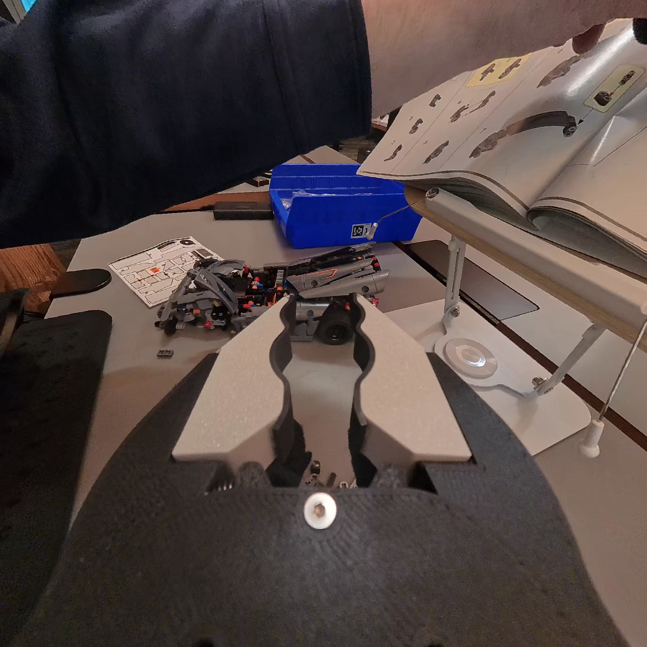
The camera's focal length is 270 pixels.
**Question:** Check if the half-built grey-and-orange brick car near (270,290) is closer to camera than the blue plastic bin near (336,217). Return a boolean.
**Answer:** true

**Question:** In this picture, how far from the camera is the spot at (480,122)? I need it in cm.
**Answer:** about 25.9 cm

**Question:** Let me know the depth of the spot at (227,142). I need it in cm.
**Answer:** about 19.7 cm

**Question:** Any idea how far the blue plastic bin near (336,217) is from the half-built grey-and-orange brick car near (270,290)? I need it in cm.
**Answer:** about 22.6 cm

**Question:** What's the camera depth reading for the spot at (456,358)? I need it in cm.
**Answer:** about 33.5 cm

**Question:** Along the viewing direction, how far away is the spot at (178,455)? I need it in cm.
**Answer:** about 6.2 cm

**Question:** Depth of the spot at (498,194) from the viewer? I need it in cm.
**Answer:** about 21.1 cm

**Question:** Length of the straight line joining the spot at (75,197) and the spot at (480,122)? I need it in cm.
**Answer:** about 34.8 cm

